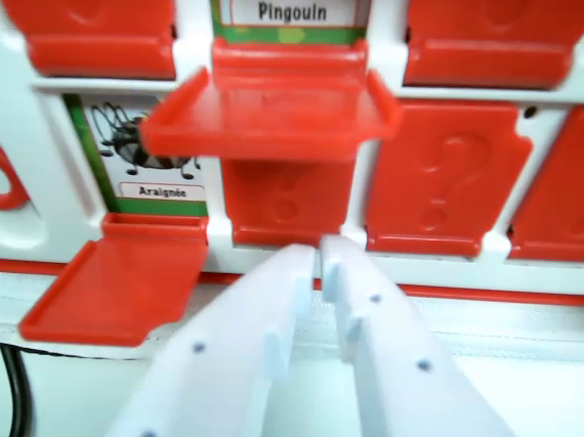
1. 0.04 metres — is the white game board at (x=192, y=50) closer than that to the camera? (yes/no)
No.
2. 0.2 metres — is point (x=514, y=427) closer than that to the camera? (yes/no)
Yes.
3. 0.1 metres — is point (x=576, y=154) closer than that to the camera? (yes/no)
Yes.
4. 0.04 metres — is point (x=30, y=106) closer than that to the camera? (yes/no)
No.
5. 0.04 metres — is point (x=50, y=265) closer than that to the camera? (yes/no)
No.
